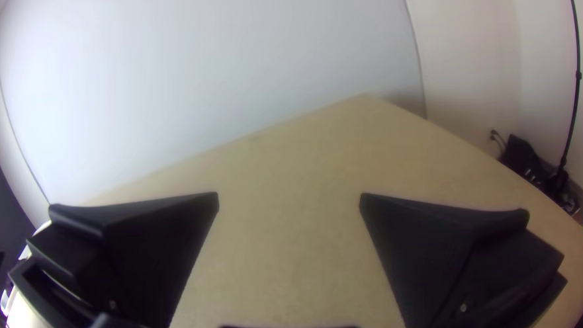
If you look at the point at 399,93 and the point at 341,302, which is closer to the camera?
the point at 341,302

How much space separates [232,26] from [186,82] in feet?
0.66

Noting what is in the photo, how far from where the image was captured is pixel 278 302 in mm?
180

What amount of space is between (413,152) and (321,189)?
0.474 feet

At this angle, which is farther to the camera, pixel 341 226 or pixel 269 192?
pixel 269 192

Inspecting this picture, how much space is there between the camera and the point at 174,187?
44.1cm

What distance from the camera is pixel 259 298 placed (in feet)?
0.62

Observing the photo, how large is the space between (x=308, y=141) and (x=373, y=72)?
0.39 metres

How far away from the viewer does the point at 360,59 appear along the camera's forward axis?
61.4cm

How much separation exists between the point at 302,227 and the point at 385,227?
17.8 cm

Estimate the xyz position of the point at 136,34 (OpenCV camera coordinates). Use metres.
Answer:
(-0.449, -0.357, 0.459)

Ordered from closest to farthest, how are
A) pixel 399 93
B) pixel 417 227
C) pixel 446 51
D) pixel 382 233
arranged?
pixel 417 227, pixel 382 233, pixel 446 51, pixel 399 93

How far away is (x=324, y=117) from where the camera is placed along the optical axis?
0.50m

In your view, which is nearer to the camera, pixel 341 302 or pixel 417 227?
pixel 417 227

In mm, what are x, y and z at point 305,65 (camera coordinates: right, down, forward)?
(40, -277, 597)

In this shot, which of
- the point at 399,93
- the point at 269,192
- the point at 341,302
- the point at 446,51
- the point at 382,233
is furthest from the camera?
the point at 399,93

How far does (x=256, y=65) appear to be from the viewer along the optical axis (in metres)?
0.57

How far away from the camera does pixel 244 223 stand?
11.38 inches

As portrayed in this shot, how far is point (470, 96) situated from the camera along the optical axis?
0.51 meters

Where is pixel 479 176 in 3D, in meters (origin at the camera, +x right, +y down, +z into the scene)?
(0.228, 0.022, 0.207)

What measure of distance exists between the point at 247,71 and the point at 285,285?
1.778ft

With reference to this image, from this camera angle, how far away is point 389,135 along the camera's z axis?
0.35 meters

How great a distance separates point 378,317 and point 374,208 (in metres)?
0.12
